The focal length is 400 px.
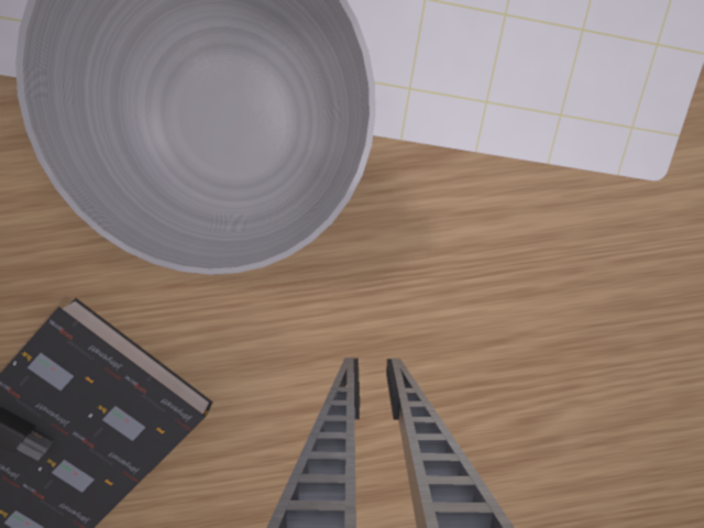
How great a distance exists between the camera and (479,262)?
281mm

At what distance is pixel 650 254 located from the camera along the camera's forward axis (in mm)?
287

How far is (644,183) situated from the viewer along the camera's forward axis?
0.27 metres

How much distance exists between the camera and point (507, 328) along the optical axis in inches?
11.61

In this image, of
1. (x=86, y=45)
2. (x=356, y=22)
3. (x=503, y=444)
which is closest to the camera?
(x=356, y=22)

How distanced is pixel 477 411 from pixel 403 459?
71 mm

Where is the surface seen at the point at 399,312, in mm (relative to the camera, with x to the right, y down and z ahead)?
(35, 35, 287)

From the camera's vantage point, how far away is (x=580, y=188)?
0.27 m

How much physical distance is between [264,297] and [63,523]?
227mm

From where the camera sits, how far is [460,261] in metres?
0.28

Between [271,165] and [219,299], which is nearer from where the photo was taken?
[271,165]

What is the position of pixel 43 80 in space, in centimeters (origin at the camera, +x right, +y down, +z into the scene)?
(-14.8, -8.8, 18.9)

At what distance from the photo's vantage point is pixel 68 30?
0.630ft

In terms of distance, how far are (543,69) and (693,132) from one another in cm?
11.5

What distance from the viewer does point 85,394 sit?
0.882 ft

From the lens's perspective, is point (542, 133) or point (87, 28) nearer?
point (87, 28)

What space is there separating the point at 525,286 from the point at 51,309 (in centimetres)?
33.3
